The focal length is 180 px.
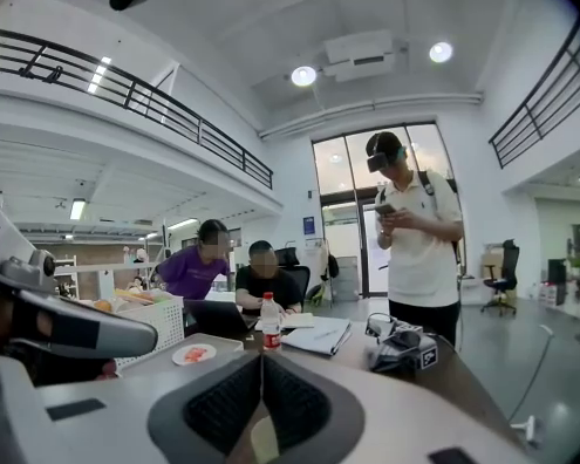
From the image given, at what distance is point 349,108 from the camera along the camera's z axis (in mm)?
4040

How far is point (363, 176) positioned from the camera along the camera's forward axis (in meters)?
4.339

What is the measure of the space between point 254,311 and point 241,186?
270.8 cm

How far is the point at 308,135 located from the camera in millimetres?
4730

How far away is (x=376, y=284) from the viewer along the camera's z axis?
3.913 metres

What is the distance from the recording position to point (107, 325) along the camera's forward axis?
6.3cm

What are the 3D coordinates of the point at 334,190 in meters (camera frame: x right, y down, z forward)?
(1.131, -1.063, 4.523)

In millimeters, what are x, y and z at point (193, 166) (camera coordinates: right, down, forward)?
(-1318, -964, 2252)

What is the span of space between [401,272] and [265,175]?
4.305 metres

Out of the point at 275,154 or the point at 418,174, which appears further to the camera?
the point at 275,154

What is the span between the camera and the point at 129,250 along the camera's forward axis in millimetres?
1588

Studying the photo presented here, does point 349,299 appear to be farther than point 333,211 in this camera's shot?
No

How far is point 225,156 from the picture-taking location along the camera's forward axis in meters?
3.263

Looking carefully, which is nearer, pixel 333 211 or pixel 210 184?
pixel 210 184

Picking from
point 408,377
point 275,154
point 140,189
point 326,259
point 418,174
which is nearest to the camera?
point 408,377

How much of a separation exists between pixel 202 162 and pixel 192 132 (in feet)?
2.251

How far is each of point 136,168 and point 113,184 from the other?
80.7cm

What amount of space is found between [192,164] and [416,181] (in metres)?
2.535

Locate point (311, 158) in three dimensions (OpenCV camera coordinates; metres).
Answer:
(0.575, -1.933, 4.640)

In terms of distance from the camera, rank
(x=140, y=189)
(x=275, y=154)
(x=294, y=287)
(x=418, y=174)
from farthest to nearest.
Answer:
(x=275, y=154)
(x=140, y=189)
(x=294, y=287)
(x=418, y=174)

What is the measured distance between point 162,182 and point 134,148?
0.965 m

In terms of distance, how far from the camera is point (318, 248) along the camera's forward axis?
3780 mm

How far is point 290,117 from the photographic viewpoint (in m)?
4.584
